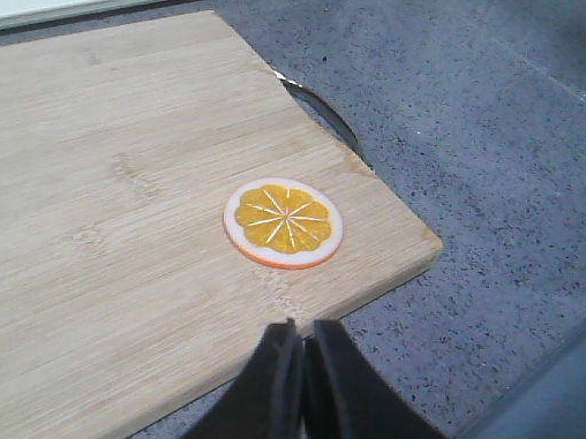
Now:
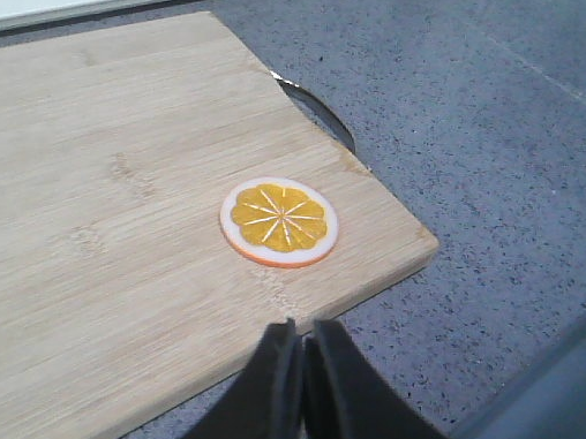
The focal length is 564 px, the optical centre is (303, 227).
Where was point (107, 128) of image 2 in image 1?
[111, 128]
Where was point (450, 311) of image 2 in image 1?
[454, 313]
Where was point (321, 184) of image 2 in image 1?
[325, 185]
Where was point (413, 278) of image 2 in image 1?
[417, 280]
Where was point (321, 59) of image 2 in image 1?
[324, 59]
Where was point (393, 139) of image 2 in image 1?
[397, 140]
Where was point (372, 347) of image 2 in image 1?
[376, 349]
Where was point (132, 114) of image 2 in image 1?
[135, 114]
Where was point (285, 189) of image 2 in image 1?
[289, 190]
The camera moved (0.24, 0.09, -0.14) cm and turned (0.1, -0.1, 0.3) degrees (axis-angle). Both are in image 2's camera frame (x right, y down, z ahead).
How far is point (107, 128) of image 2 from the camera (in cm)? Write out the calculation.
In image 1: (111, 128)
Lens distortion: small
Corrected for the turn = (111, 128) rotated by (-0.1, 0.1, -0.3) degrees = (112, 130)
Parallax in x = 112 - 107 = 5 px, too small to triangulate
Depth by eye ≈ 30.4 cm
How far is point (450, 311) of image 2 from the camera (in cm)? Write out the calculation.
In image 1: (454, 313)
Lens distortion: small
Corrected for the turn = (454, 313) rotated by (-0.1, 0.1, -0.3) degrees = (456, 313)
Parallax in x = 456 - 450 = 6 px, too small to triangulate
Depth by eye ≈ 28.2 cm
